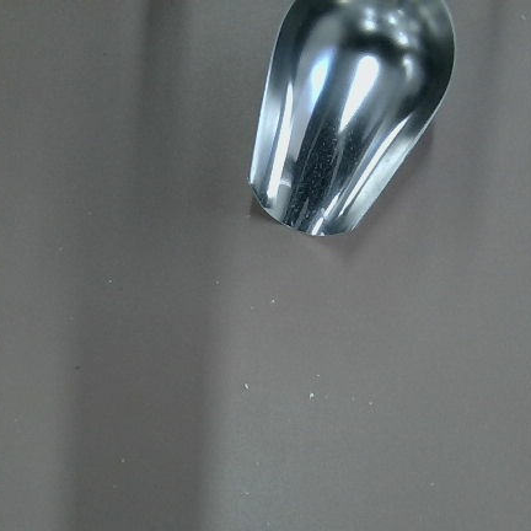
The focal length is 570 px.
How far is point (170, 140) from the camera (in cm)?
34.5
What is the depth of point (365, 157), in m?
0.321
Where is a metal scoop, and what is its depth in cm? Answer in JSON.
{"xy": [360, 68], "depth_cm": 31.8}
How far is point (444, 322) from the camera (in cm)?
34.7
